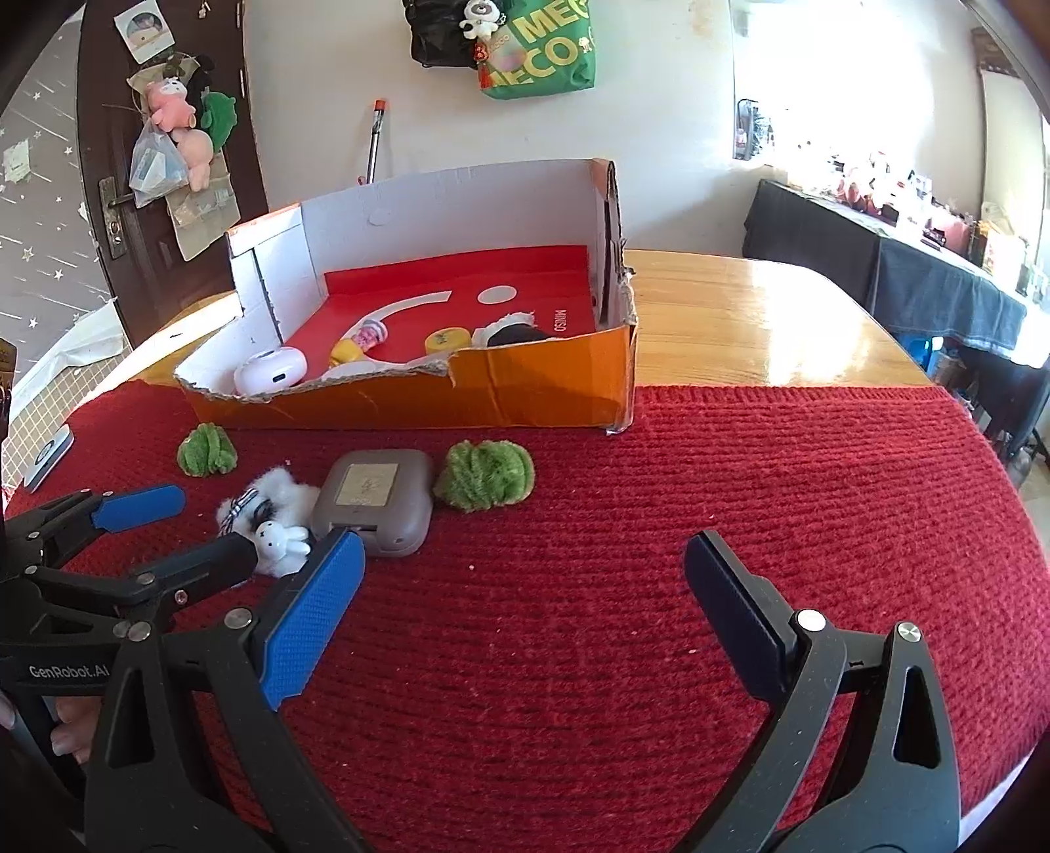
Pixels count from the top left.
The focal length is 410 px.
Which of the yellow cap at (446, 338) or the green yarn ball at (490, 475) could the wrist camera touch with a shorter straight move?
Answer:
The green yarn ball
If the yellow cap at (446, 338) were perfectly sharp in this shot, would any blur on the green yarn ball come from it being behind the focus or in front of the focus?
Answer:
In front of the focus
